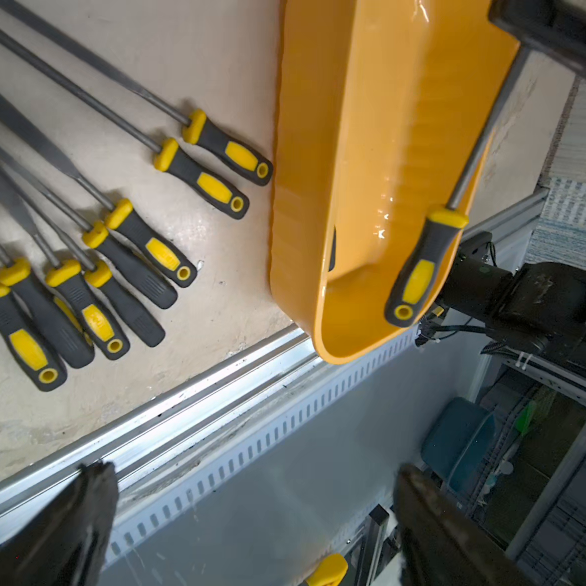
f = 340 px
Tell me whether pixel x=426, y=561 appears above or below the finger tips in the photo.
below
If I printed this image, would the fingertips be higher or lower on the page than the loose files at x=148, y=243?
lower
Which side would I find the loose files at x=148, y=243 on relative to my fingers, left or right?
left
